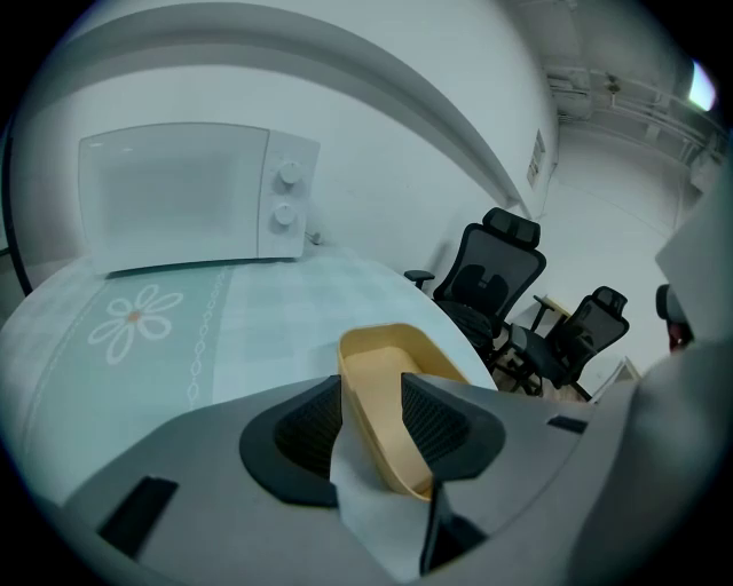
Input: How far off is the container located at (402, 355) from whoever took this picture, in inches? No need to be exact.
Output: ~8 inches
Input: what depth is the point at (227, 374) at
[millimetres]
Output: ~132 millimetres
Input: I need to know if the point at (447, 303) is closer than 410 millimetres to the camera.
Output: no
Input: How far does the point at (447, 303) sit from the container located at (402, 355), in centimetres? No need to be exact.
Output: ~88 centimetres
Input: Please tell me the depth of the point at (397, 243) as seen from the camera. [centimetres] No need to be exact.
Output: ~98 centimetres
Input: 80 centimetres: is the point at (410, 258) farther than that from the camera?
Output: yes
